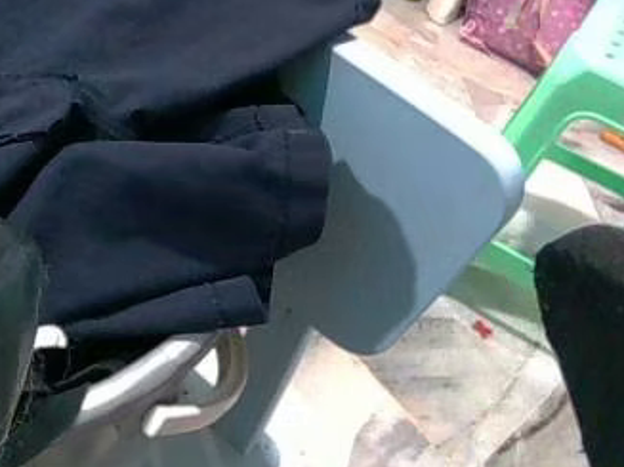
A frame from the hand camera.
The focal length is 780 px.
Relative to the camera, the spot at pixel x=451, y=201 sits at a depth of 42.2 cm.
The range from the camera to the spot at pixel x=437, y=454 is 102.3 cm.
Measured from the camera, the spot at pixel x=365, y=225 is 45.8 cm away.
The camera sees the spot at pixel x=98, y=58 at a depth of 36.2 cm.
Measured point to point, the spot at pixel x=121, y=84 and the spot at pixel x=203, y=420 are 16.4 cm apart.
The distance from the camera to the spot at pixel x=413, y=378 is 108.9 cm.
